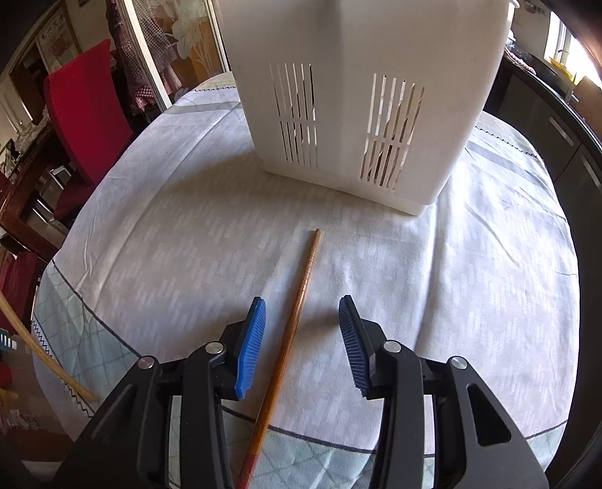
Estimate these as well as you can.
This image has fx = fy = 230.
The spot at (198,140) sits 221 millimetres from the camera.
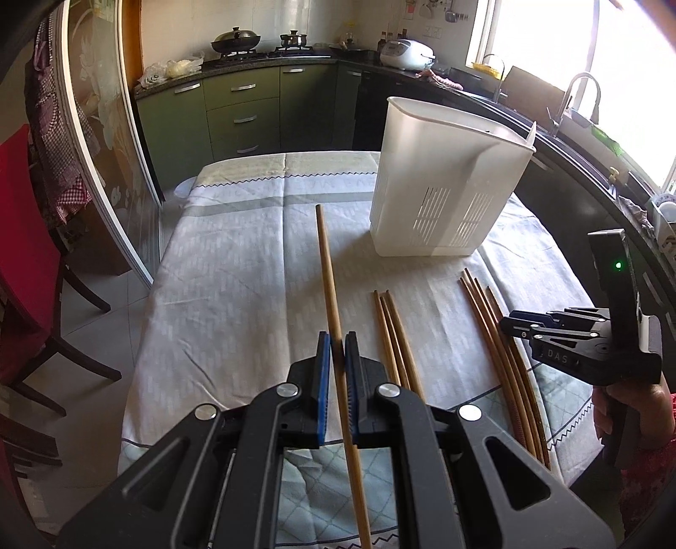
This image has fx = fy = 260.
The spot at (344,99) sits 1420 millimetres from the camera.
